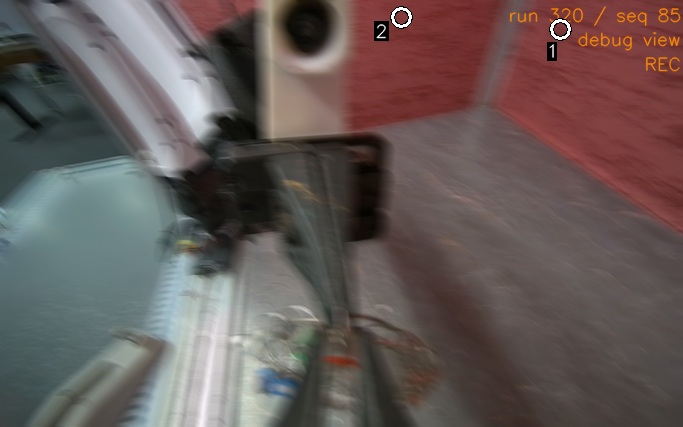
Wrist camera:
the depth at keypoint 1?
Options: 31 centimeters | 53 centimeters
53 centimeters
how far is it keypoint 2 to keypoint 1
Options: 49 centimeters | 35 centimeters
35 centimeters
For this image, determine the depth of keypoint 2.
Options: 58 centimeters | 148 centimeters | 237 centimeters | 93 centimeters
58 centimeters
